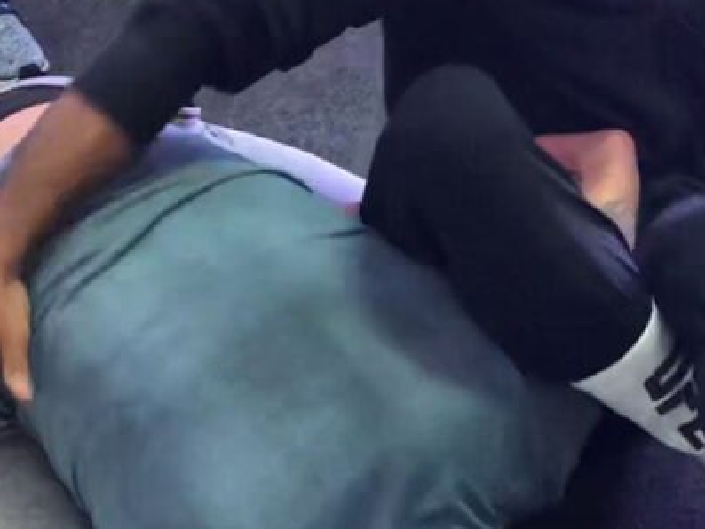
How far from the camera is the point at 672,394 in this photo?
3.12 ft

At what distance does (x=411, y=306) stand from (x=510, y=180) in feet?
0.45

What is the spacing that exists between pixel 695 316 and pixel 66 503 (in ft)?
1.58

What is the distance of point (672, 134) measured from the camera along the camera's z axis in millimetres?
1121

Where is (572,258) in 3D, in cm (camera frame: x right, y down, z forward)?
(14, 0, 90)

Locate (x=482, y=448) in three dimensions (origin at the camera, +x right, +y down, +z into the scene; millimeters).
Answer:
(89, 126, 969)

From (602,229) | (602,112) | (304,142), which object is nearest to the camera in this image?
(602,229)

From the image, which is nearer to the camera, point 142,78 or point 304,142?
point 142,78

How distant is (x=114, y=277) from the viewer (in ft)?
3.25

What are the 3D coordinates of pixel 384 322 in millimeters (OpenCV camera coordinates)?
(22, 40, 983)

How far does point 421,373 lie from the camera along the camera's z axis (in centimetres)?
97

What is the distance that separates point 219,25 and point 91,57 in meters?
0.79

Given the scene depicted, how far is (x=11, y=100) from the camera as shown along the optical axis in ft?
3.85

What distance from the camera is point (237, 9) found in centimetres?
102

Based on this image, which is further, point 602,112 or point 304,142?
point 304,142

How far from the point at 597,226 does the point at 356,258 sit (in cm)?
18

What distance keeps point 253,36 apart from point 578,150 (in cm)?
27

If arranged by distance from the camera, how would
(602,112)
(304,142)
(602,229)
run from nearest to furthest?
1. (602,229)
2. (602,112)
3. (304,142)

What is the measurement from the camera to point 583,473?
1.20 meters

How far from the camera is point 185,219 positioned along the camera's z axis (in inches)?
40.3

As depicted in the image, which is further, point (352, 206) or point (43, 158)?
point (352, 206)

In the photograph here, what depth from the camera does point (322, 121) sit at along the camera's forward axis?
1617mm

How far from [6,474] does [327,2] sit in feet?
1.38
